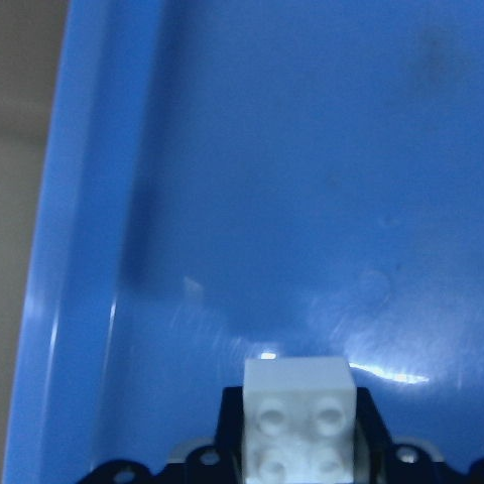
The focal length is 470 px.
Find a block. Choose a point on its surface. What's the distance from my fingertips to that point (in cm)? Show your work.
Where the fingertips would meet: at (299, 411), depth ≈ 16.0 cm
Block: at (297, 398), depth ≈ 12.9 cm
Ahead = object depth − fingertip depth = 12.9 − 16.0 = -3.1 cm
Right of the fingertips ≈ -0.3 cm
Down from the fingertips ≈ -1.5 cm
Straight-line distance = √(ahead² + right² + down²) = √((-3.1)² + (-0.3)² + (-1.5)²) = 3.5 cm
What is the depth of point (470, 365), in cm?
19.7
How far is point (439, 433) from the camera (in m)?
0.200
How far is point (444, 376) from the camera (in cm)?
19.7
